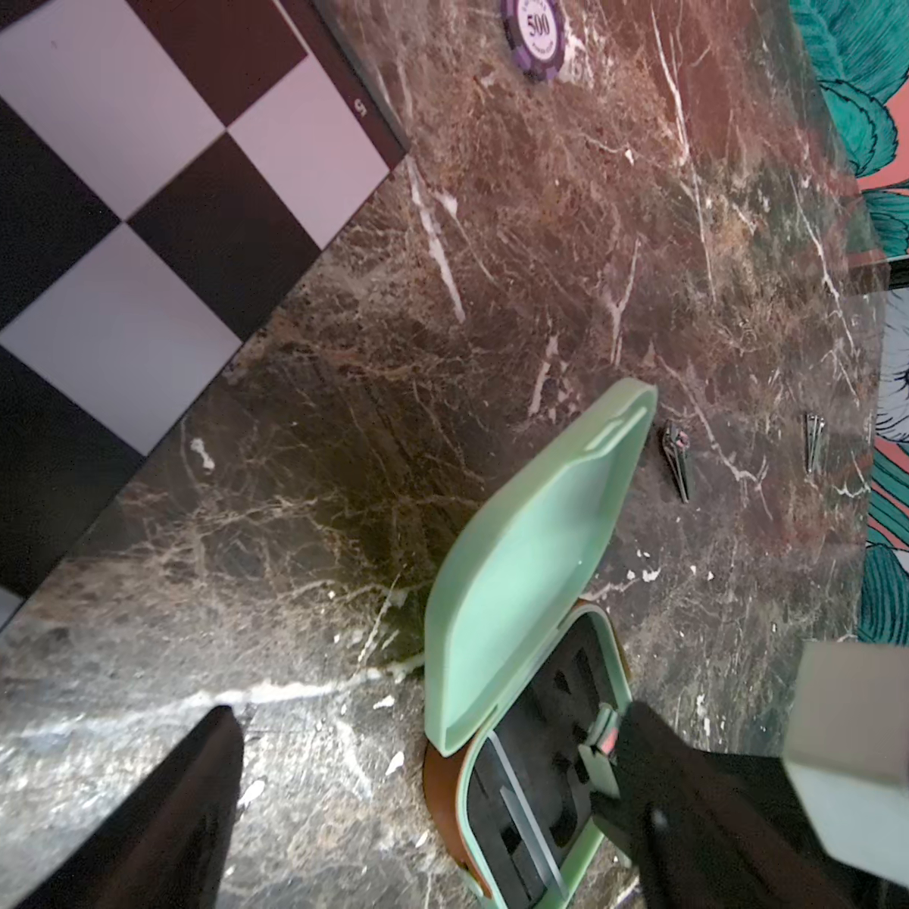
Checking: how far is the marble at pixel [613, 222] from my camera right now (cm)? approx. 26.6 centimeters
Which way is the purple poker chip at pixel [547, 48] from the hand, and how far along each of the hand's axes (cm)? right 5.4 centimeters, up 13.2 centimeters, forward 21.2 centimeters
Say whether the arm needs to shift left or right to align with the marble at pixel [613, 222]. right
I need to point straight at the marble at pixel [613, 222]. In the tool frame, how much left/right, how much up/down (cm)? right 9.8 centimeters, up 6.4 centimeters
